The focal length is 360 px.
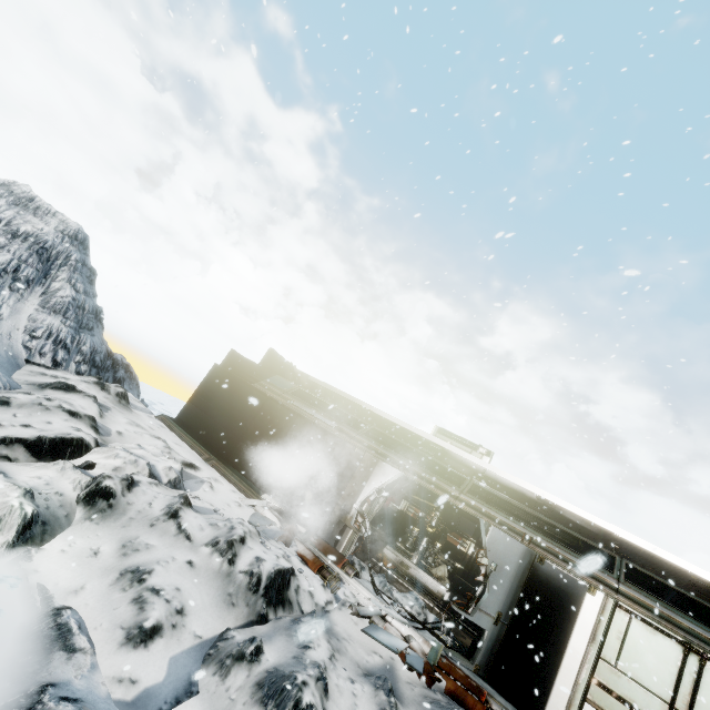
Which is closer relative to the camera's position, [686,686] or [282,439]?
[686,686]

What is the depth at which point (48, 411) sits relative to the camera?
8.19 meters

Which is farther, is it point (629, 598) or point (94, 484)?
point (629, 598)

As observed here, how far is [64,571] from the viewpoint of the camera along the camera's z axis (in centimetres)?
512

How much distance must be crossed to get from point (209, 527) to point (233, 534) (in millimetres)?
537

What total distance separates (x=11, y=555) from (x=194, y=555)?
97.0 inches

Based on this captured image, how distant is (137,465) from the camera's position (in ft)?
25.2

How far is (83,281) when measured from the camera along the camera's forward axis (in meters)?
14.2

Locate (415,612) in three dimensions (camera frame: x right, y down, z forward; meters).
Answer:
(1.47, 6.26, 8.61)

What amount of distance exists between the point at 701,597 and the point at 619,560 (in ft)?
6.97

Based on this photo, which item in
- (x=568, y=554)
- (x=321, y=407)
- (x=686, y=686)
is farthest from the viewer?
(x=321, y=407)

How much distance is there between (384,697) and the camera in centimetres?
491

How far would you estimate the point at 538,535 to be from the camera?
28.0ft

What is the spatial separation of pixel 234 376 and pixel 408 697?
11.2 m

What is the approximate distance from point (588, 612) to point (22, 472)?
36.4 feet

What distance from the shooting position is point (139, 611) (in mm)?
4836

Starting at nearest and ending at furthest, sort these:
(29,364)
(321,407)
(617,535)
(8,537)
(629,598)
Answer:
(8,537) < (629,598) < (617,535) < (29,364) < (321,407)

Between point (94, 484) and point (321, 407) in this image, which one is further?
point (321, 407)

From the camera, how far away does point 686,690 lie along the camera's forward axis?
6195 mm

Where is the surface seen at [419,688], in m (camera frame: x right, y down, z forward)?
(1.10, 5.66, 6.02)

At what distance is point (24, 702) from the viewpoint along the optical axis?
11.3 ft

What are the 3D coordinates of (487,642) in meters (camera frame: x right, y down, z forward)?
(2.76, 6.00, 7.40)

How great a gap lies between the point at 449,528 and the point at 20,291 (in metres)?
19.1
